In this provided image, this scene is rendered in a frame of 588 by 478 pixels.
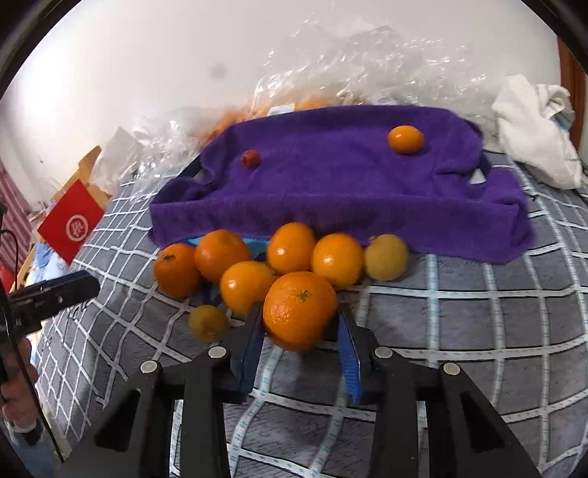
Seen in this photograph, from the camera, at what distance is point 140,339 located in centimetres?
14.0

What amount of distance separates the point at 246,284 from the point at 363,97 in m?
0.316

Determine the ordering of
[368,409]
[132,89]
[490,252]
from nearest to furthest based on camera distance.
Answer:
[368,409], [490,252], [132,89]

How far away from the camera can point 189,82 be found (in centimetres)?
43.3

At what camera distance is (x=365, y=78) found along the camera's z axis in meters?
0.305

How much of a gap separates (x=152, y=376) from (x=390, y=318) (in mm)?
117

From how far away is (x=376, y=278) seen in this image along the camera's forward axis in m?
0.127

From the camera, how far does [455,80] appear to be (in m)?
0.240

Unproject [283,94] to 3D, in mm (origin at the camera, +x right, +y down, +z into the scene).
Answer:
(-21, -268, 371)

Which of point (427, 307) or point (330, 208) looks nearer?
point (427, 307)

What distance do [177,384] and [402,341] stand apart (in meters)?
0.106

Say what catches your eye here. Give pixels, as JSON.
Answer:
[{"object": "purple towel", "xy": [333, 189]}]

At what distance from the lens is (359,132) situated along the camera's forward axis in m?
0.268

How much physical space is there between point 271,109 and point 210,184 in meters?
0.213

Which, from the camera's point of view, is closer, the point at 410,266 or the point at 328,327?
the point at 328,327

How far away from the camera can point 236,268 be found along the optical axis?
13.4 centimetres

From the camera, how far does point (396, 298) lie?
0.122 meters

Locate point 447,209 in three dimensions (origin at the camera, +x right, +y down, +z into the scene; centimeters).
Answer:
(9.1, -1.9, 11.6)
